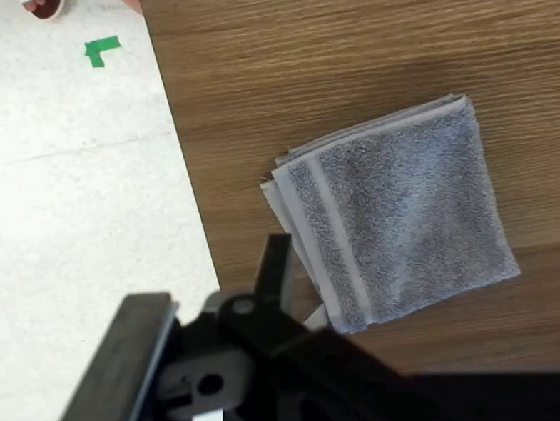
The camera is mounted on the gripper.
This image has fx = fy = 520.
Q1. what is distance of pixel (464, 87) to the camera
Tell me briefly.
A1. Approximately 0.413 m.

Q2. Estimate the true distance between pixel (464, 87) and pixel (220, 82). Answer in a sentence.
A2. I'd say 0.200 m.

Q3. Tell me how far it is between pixel (24, 78) and pixel (83, 266). Answer in a sentence.
A3. I get 0.451 m.

Q4. Checking: how far is pixel (108, 290) from pixel (280, 47)? Tell me briefly.
A4. Estimated: 1.087 m.

